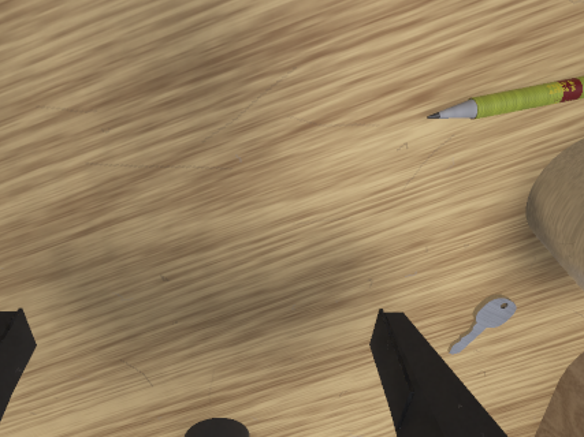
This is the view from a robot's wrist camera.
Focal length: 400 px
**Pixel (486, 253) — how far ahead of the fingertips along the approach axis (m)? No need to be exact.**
0.06 meters.

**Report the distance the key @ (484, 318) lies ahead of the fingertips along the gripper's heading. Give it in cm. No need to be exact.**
6 centimeters.

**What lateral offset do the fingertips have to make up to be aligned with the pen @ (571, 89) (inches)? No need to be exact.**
Right: 5 inches.

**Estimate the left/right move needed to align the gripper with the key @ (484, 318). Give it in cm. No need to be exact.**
Right: 14 centimeters.

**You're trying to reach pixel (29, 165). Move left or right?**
Left.

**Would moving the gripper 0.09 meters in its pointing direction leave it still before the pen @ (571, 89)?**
No.

